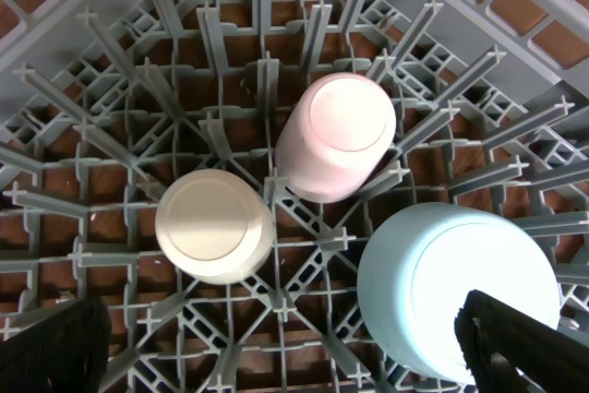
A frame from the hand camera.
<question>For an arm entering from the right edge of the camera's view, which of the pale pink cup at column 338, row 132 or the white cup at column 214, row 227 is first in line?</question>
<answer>the pale pink cup</answer>
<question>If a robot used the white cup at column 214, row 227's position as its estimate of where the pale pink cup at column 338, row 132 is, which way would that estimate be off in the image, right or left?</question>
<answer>left</answer>
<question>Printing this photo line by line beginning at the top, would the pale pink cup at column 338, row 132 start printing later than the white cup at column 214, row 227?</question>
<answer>no</answer>
